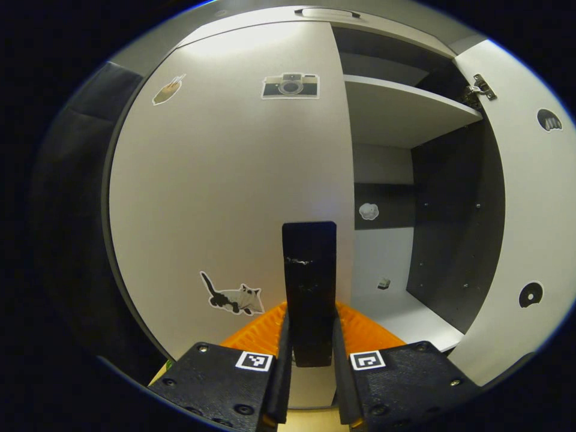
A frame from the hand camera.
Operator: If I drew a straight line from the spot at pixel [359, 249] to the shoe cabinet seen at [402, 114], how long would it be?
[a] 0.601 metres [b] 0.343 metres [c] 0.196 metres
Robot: b
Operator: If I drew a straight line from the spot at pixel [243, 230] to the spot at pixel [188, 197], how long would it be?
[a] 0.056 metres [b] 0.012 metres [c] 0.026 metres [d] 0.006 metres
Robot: a
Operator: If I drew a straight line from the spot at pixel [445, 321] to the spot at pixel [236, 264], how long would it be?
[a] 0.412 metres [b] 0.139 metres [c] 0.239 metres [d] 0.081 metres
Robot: a
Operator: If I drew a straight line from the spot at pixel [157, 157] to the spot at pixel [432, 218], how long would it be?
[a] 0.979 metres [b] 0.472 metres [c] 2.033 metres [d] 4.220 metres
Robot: b
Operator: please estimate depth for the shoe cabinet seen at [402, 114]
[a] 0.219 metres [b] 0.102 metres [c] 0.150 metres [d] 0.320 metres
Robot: a
